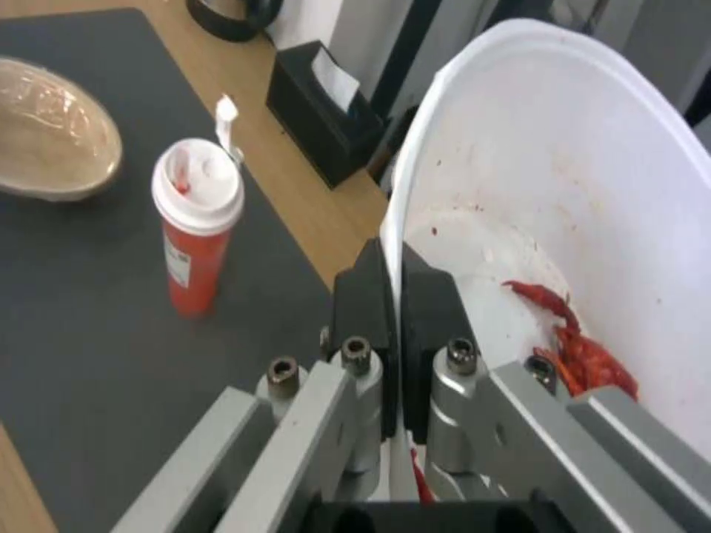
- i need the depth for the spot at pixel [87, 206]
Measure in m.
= 0.500
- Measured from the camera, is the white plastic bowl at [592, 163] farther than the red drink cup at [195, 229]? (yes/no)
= No.
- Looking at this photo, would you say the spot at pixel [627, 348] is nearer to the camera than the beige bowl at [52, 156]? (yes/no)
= Yes.
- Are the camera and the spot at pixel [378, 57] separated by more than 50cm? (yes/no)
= Yes.
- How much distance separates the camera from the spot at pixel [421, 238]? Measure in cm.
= 19.1
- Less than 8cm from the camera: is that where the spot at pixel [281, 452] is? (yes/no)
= Yes.
